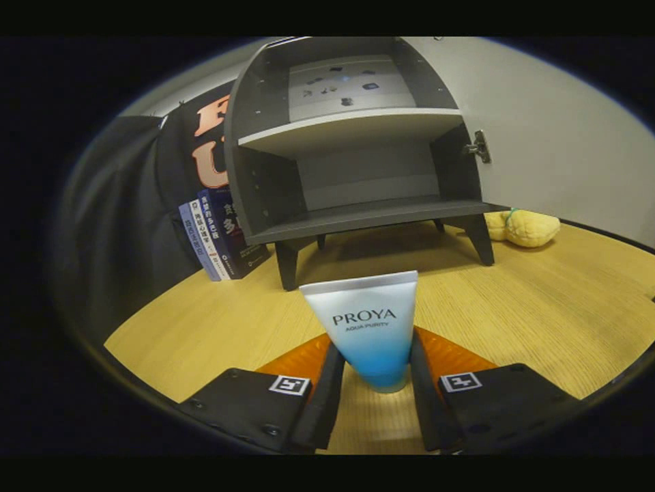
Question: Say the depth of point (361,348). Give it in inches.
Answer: 3.8 in

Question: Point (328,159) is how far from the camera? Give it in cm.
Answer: 43.2 cm

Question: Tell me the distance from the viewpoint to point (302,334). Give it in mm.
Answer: 233 mm

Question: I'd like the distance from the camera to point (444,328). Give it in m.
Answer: 0.179 m

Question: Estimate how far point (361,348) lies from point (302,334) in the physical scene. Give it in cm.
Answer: 15.3 cm

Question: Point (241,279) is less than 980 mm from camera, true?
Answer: Yep

